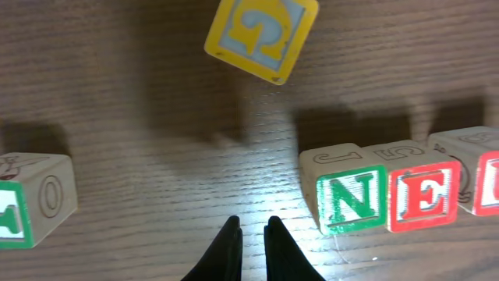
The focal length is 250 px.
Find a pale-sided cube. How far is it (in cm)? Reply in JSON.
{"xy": [39, 199], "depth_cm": 10.3}
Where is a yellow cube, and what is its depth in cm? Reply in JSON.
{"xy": [260, 27], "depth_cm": 8.3}
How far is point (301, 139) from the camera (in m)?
0.127
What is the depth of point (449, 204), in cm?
10.6
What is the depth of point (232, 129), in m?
0.124
